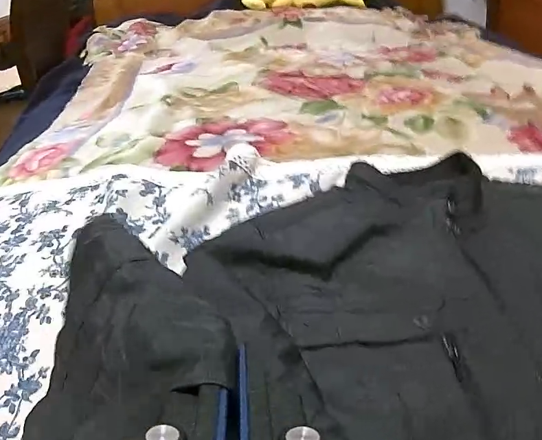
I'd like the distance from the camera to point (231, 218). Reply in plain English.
Measured from the camera, point (231, 218) is 16.3 inches away.
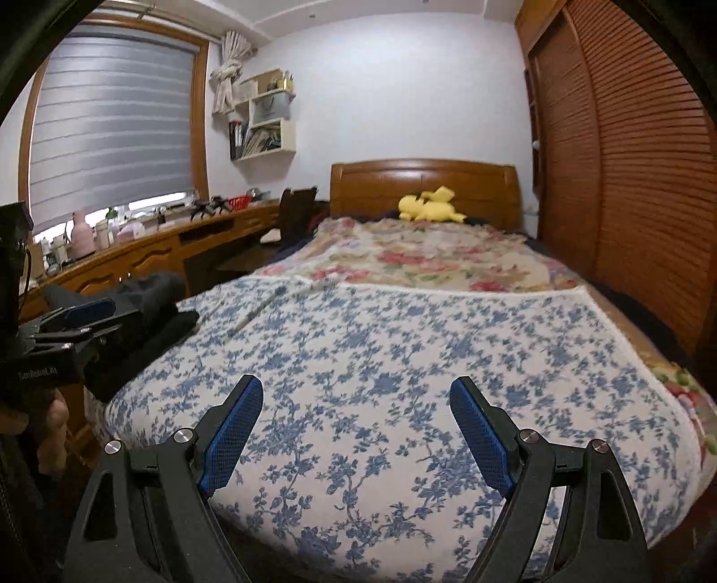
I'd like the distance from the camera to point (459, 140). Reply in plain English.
Measured from the camera, point (459, 140) is 67.9 inches away.
